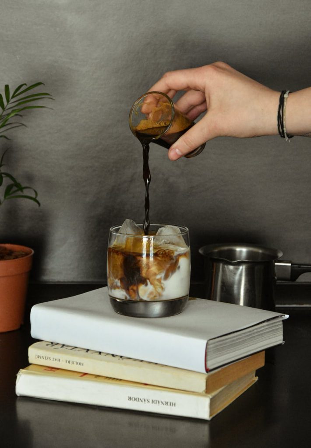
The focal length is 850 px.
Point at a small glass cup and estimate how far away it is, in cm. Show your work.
Position in the image: (149, 271)
Edges: (142, 316), (156, 224)
Size in pixels = √((156 − 142)² + (316 − 224)²) = 93 px
Physical size ≈ 9.4 cm
Depth = focal length × physical size / size in pixels = 850 × 9.4 / 93 = 85.9 cm
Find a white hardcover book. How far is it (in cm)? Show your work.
Position in the image: (160, 335)
Edges: (30, 321), (281, 339)
Size in pixels = √((281 − 30)² + (339 − 321)²) = 252 px
Physical size ≈ 24.7 cm
Depth = focal length × physical size / size in pixels = 850 × 24.7 / 252 = 83.3 cm
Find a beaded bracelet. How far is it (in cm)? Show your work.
Position in the image: (282, 115)
Edges: (282, 90), (283, 138)
Size in pixels = √((283 − 282)² + (138 − 90)²) = 48 px
Physical size ≈ 5.2 cm
Depth = focal length × physical size / size in pixels = 850 × 5.2 / 48 = 92.1 cm
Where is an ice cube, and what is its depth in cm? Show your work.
Position in the image: (169, 236)
Edges: (156, 234), (184, 239)
Size in pixels = √((184 − 156)² + (239 − 234)²) = 28 px
Physical size ≈ 2.9 cm
Depth = focal length × physical size / size in pixels = 850 × 2.9 / 28 = 88.0 cm
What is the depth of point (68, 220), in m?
1.186
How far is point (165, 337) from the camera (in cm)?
80.4
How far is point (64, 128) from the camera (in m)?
1.167
